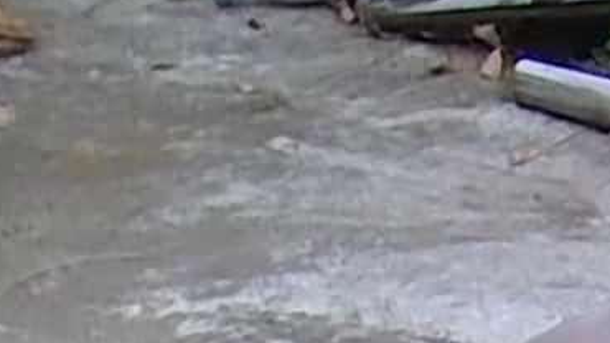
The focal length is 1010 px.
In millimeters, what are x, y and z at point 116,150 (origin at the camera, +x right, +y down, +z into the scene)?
(-241, -26, 1331)

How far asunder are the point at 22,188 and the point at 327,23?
75.1cm

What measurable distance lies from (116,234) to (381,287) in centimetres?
29.9

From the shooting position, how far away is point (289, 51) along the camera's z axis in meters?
1.629

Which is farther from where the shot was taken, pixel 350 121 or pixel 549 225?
pixel 350 121

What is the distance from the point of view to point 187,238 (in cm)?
112.2

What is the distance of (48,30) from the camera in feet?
5.409

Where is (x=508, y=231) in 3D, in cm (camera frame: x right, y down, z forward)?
(23.5, 6.9, 115.3)

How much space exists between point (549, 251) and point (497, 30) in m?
0.679

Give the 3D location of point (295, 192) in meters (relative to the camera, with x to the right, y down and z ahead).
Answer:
(-0.010, 0.025, 1.226)

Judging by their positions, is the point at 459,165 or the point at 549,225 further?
the point at 459,165

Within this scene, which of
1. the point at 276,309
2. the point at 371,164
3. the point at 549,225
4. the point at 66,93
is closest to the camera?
the point at 276,309

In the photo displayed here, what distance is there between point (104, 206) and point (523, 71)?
643 millimetres

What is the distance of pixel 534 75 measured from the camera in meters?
1.464

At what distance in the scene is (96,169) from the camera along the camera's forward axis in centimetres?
128.2

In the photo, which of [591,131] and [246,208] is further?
[591,131]

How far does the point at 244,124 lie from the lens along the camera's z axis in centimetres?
138.4

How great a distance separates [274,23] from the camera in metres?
1.732

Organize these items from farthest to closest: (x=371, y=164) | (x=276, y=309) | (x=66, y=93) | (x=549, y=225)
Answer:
(x=66, y=93) → (x=371, y=164) → (x=549, y=225) → (x=276, y=309)

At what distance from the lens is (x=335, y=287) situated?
1028 millimetres

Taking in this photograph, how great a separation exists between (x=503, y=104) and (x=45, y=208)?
0.689 metres

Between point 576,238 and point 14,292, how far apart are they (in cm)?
60.4

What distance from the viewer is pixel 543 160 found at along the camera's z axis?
1.330m
